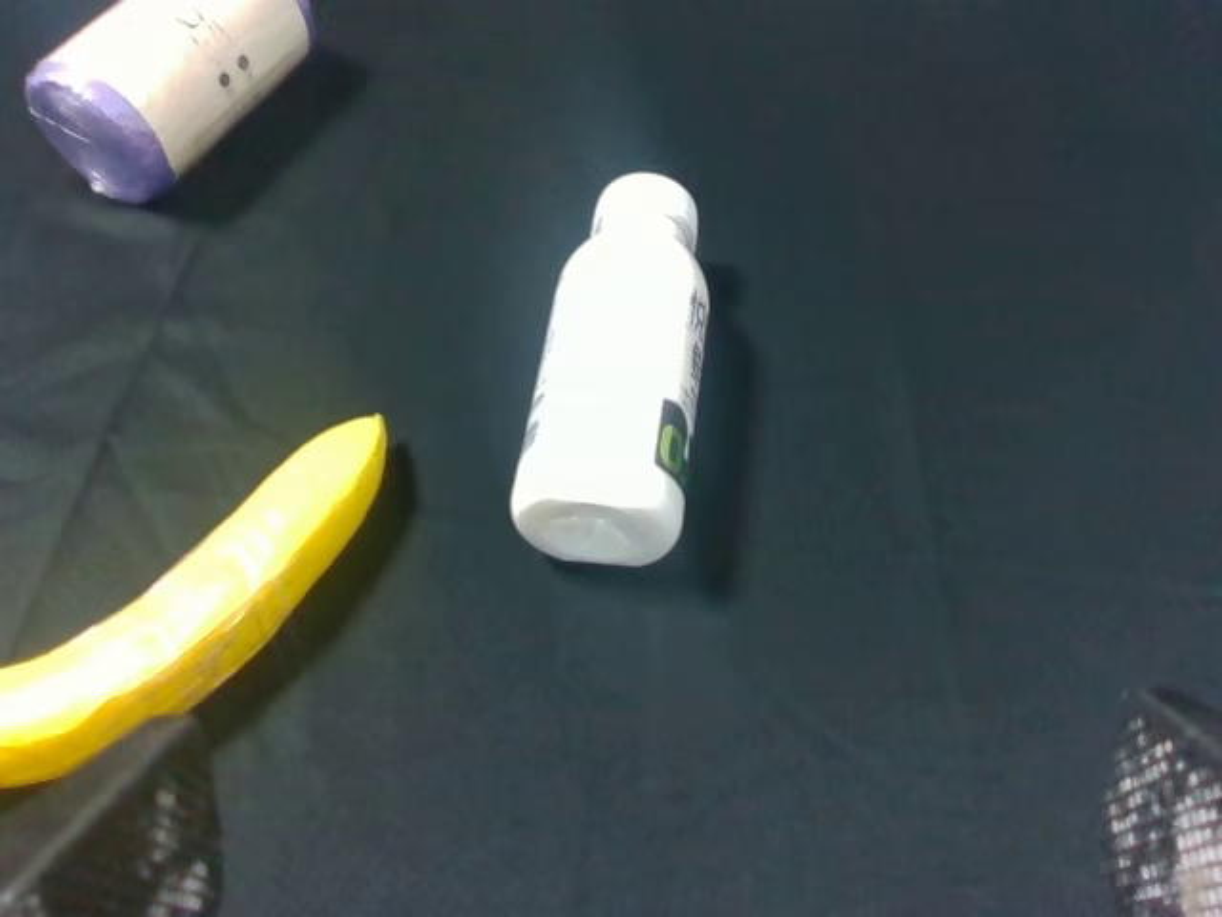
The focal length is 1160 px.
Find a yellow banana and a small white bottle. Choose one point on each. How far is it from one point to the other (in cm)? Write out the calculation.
Yellow banana: at (193, 602), depth: about 35.6 cm
Small white bottle: at (615, 375), depth: about 39.8 cm
Offset in the image plane: about 14.7 cm
Depth offset = 39.8 - 35.6 = 4.2 cm
Straight-line distance = sqrt(offset in the image plane^2 + depth offset^2) = sqrt(14.7^2 + 4.2^2) = 15.3 cm
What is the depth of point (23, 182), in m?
0.509
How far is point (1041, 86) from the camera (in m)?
0.541
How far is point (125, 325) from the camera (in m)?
0.463
